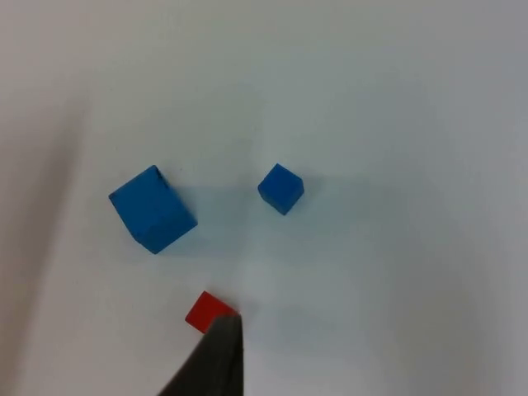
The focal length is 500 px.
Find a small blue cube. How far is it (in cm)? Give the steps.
Pixel: (280, 188)
Edges: (265, 175), (297, 201)
Size in the image = √((297 − 265)² + (201 − 175)²) = 41 px
Real size ≈ 3.6 cm
Distance = focal length × real size ÷ size in the image = 500 × 3.6 ÷ 41 = 43.9 cm
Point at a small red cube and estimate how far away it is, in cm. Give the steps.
Pixel: (208, 310)
Edges: (200, 332), (221, 300)
Size in the image = √((221 − 200)² + (332 − 300)²) = 38 px
Real size ≈ 3.0 cm
Distance = focal length × real size ÷ size in the image = 500 × 3.0 ÷ 38 = 39.5 cm
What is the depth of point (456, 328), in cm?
39.3
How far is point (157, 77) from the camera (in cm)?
53.7
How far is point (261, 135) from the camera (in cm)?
48.8
